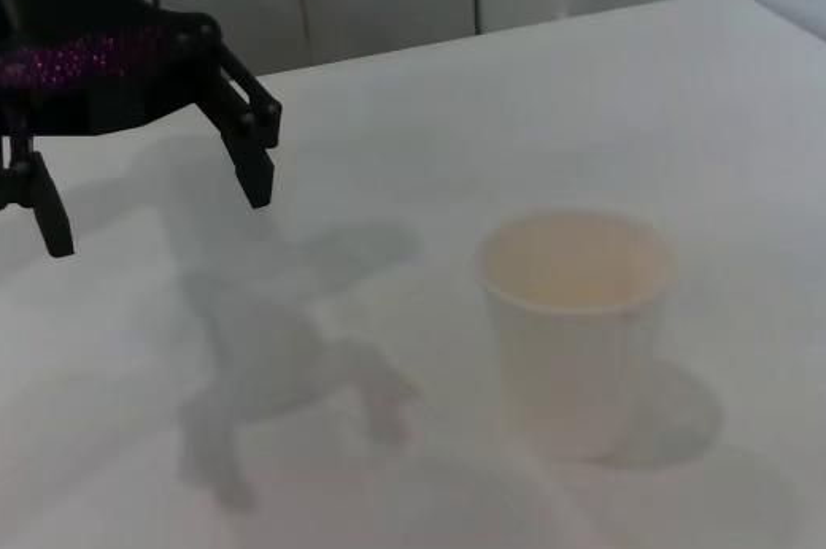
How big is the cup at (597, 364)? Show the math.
Actual size ≈ 10.1 cm
Edge pixels: (565, 211), (615, 449)
Apparent size = √((615 − 565)² + (449 − 211)²) = 243 px
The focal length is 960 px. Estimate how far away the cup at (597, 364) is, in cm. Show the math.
Depth = focal length × actual size ÷ apparent size = 960 × 10.1 ÷ 243 = 39.9 cm
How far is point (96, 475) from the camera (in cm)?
42.2
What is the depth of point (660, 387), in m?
0.431
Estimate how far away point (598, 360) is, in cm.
35.7
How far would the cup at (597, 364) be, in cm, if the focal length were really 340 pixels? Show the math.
Depth = focal length × actual size ÷ apparent size = 340 × 10.1 ÷ 243 = 14.1 cm
